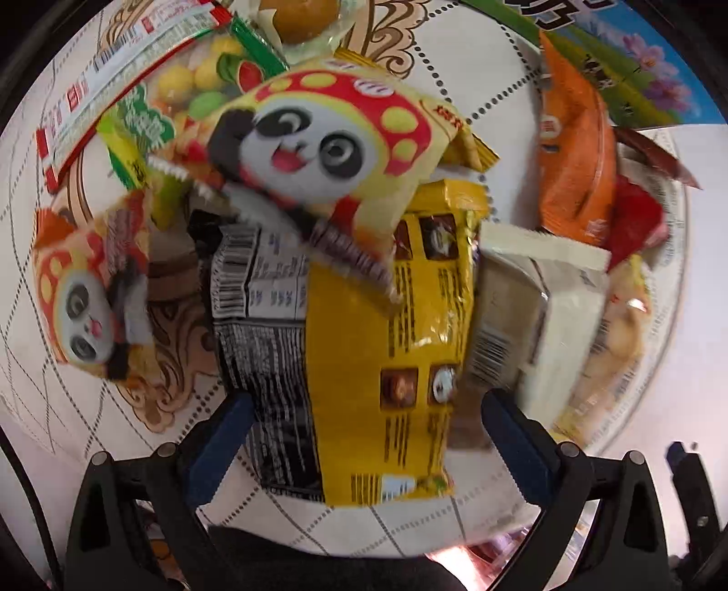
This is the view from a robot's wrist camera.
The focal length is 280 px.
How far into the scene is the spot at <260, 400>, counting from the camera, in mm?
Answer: About 100 millimeters.
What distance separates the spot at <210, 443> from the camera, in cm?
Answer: I'd estimate 7.0 centimeters.
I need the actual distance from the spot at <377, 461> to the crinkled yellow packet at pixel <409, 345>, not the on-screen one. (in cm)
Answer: approx 5.3 centimeters
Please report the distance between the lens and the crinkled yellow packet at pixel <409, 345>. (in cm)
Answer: 9.1 centimeters.
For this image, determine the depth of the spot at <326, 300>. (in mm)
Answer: 90 millimeters from the camera.
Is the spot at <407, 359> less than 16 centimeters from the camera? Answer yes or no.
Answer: Yes.
